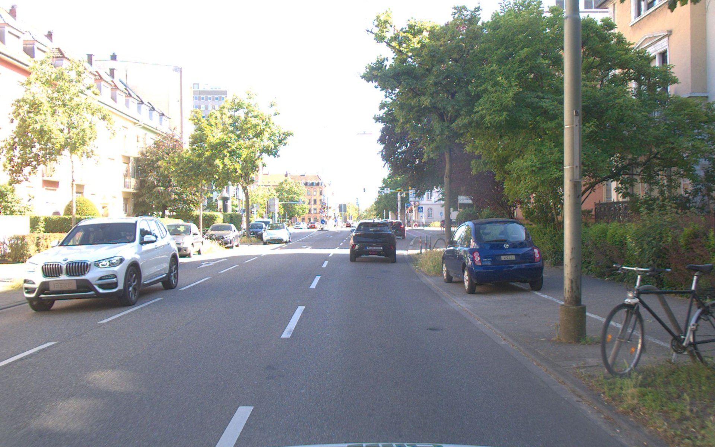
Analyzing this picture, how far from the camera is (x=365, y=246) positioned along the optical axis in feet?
71.4

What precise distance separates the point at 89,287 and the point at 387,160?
39999mm

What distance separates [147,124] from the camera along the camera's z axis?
5654 centimetres

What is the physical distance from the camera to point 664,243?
39.0 ft

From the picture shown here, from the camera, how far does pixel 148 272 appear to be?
12.3 meters

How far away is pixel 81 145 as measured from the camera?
15.9 meters

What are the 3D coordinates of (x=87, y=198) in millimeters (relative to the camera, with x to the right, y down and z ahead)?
(-18516, -1358, 40334)

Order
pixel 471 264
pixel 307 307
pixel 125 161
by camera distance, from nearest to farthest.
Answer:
pixel 307 307, pixel 471 264, pixel 125 161

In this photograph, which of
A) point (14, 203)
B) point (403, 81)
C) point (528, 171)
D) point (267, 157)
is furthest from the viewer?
point (267, 157)

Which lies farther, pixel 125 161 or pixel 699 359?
pixel 125 161

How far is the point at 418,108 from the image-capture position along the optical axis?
19.1 meters

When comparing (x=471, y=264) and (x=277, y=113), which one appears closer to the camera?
(x=471, y=264)

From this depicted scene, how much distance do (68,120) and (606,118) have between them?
569 inches

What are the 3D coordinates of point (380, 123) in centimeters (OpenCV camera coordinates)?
(60, -324, 2118)

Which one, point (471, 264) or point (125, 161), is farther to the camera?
point (125, 161)

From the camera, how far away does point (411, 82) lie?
699 inches

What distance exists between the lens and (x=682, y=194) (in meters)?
19.6

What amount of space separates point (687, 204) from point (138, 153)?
45.0m

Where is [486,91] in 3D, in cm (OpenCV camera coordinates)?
(350, -348, 1715)

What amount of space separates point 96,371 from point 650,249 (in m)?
10.3

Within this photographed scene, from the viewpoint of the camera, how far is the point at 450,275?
15.1 meters

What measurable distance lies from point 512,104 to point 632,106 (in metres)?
3.99

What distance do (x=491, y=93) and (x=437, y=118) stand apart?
2.05 m
